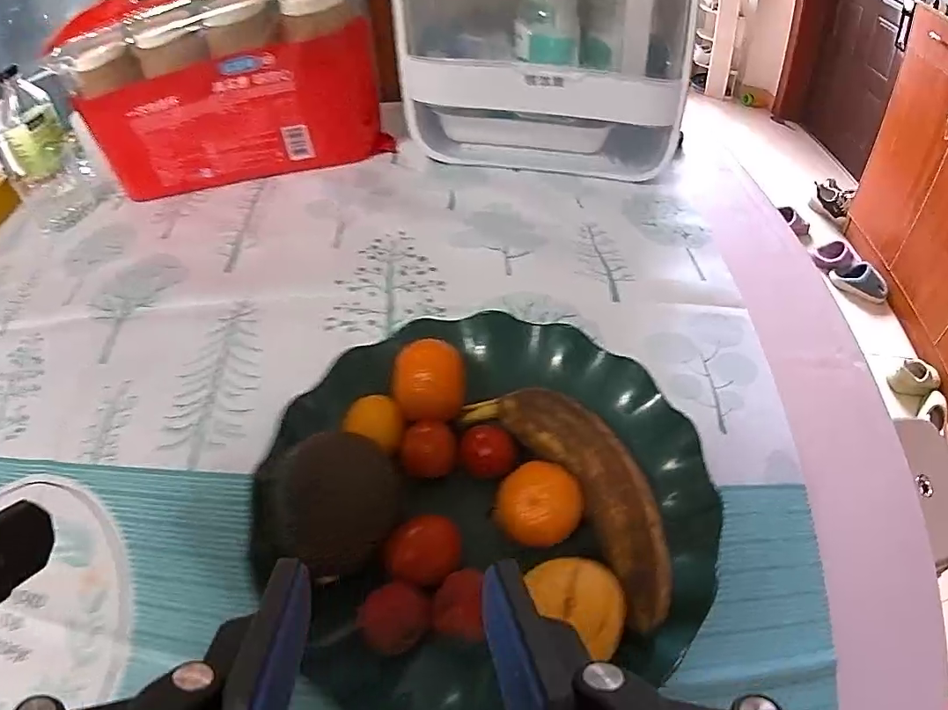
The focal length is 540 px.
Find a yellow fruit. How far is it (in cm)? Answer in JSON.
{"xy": [579, 608], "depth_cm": 19.2}
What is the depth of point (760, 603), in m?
0.230
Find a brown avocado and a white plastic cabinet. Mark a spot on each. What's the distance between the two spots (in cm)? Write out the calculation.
Brown avocado: pixel (335, 503), depth: about 23.2 cm
White plastic cabinet: pixel (543, 29), depth: about 33.3 cm
Offset across the image: about 38.7 cm
Depth offset = 33.3 - 23.2 = 10.1 cm
Straight-line distance = sqrt(offset across the image^2 + depth offset^2) = sqrt(38.7^2 + 10.1^2) = 40.0 cm
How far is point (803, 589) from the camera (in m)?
0.228
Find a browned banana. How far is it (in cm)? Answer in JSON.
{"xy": [606, 473], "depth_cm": 24.2}
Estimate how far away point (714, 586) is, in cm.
21.3
